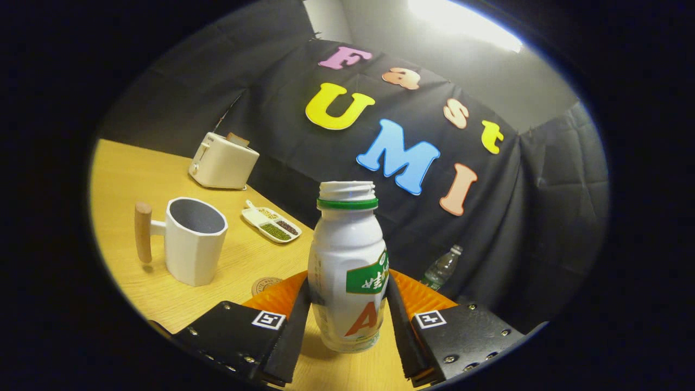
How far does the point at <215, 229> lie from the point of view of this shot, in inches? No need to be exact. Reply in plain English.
The distance between the lens and the point at <215, 229> is 6 inches.

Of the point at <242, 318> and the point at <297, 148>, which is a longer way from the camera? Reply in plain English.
In this photo, of the point at <242, 318> and the point at <297, 148>, the more distant one is the point at <297, 148>.

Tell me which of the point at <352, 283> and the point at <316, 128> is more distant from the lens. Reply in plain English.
From the camera's viewpoint, the farther of the point at <352, 283> and the point at <316, 128> is the point at <316, 128>.

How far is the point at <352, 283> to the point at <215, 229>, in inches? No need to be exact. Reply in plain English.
The segment joining the point at <352, 283> and the point at <215, 229> has a length of 7 inches.

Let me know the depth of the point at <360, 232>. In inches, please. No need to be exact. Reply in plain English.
The point at <360, 232> has a depth from the camera of 4 inches.

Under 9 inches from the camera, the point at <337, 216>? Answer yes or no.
yes

